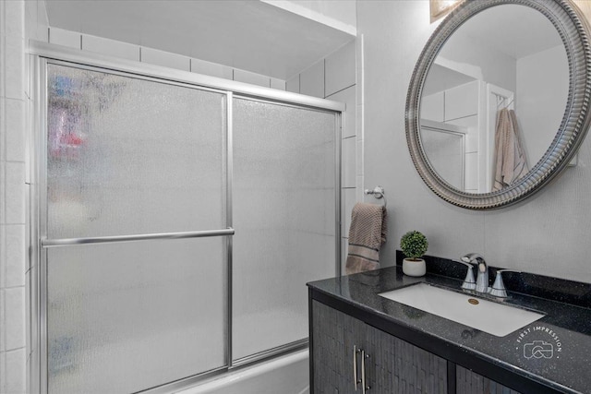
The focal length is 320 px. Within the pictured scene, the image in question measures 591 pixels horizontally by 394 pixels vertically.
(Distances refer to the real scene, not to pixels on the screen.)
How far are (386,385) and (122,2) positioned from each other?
1.81 m

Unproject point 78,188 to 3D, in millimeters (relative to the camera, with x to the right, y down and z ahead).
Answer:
(-808, -31, 1195)

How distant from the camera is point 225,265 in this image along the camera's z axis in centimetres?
152

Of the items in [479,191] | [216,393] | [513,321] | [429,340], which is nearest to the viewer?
[429,340]

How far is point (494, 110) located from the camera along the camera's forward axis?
115cm

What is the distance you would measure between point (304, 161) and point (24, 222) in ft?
3.98

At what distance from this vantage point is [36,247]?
3.63 ft

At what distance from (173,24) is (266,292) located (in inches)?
56.8

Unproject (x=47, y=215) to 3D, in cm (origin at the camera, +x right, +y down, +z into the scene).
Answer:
(-88, 7, 114)

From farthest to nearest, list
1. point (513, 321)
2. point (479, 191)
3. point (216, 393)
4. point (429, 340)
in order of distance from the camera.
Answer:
point (216, 393), point (479, 191), point (513, 321), point (429, 340)

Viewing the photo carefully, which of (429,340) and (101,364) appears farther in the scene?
(101,364)

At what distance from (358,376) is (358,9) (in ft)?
5.73

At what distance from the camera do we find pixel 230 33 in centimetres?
171

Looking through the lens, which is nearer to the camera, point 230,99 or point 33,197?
point 33,197

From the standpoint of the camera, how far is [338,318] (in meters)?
1.07

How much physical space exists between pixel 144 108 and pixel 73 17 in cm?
69

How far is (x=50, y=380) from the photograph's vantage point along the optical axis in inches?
45.4

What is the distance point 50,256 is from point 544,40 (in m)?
1.83

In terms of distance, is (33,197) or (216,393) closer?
(33,197)

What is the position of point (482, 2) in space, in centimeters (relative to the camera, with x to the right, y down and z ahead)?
(69, -72, 119)

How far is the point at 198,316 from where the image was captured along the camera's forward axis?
4.76 ft

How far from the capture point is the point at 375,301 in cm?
101

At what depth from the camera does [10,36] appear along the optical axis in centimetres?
93
